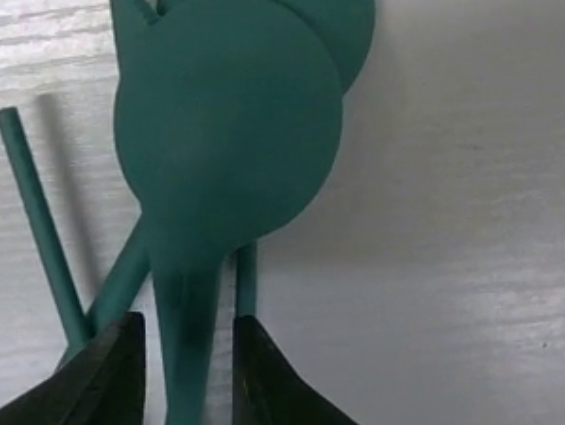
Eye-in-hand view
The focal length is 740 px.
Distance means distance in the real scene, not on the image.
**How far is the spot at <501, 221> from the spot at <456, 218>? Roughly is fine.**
About 10 millimeters.

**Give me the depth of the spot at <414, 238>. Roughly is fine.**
About 165 millimeters.

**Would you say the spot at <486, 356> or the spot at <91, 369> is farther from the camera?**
The spot at <486, 356>.

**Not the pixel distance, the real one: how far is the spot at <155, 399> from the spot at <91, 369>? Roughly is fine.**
About 72 millimeters.

